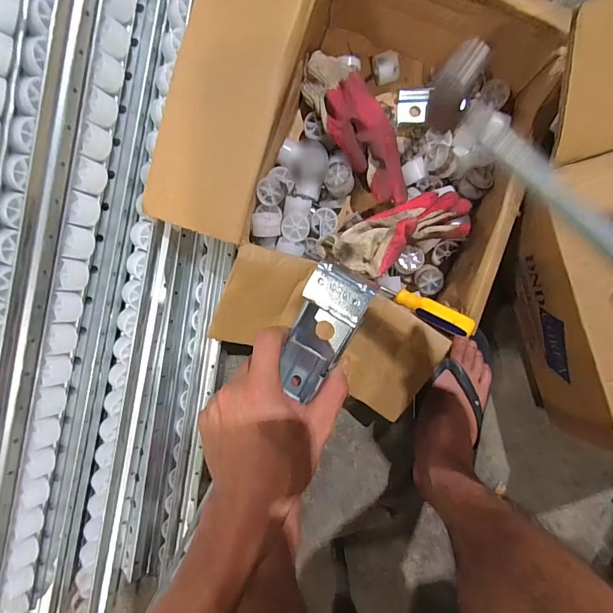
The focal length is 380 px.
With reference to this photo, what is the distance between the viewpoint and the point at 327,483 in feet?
1.799

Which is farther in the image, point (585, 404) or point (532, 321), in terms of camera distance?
point (532, 321)

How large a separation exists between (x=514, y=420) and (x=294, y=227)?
1.357 feet

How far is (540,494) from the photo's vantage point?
56.0 centimetres

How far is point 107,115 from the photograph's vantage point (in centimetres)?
41.3

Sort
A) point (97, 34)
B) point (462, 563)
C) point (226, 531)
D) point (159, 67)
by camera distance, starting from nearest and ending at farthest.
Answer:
point (226, 531) < point (462, 563) < point (97, 34) < point (159, 67)

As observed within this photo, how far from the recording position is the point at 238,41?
386 millimetres

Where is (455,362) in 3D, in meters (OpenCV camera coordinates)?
(0.193, 0.072, 0.498)

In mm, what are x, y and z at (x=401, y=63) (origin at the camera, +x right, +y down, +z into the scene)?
(127, -323, 511)

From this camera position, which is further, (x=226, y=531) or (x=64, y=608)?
(x=64, y=608)

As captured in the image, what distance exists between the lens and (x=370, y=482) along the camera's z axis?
550 millimetres

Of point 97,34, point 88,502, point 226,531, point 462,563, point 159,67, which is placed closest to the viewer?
point 226,531

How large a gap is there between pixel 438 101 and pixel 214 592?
56.7 cm

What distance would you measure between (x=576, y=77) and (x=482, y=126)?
14.2 cm

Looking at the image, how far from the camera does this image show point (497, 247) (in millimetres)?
408

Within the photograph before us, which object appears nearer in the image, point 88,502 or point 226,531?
point 226,531

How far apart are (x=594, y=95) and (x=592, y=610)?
0.410 m

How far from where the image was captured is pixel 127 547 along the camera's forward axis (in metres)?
0.511

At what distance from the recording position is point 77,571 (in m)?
0.515

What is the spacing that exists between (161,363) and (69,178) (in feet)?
0.757

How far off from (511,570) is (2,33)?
1.942ft

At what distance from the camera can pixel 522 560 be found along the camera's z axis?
10.56 inches

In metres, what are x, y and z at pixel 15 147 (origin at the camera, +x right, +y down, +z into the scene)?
(-0.270, -0.148, 0.356)
